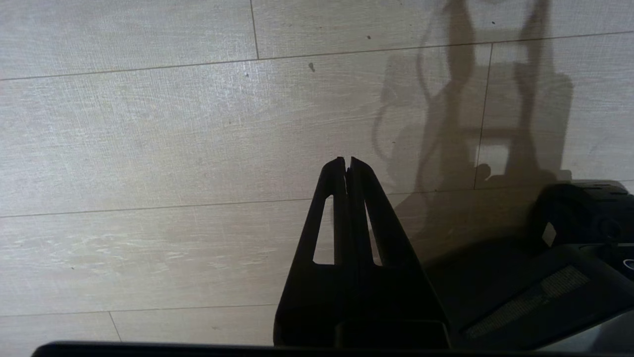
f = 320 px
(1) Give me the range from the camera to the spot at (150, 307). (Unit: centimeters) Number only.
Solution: 55.6
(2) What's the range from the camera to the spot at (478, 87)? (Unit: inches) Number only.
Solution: 16.0
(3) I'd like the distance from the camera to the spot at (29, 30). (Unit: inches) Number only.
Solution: 15.2
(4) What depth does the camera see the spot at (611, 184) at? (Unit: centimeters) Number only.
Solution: 45.4
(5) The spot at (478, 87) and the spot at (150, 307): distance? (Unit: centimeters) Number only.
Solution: 62.0
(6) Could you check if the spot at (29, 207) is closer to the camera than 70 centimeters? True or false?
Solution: True.
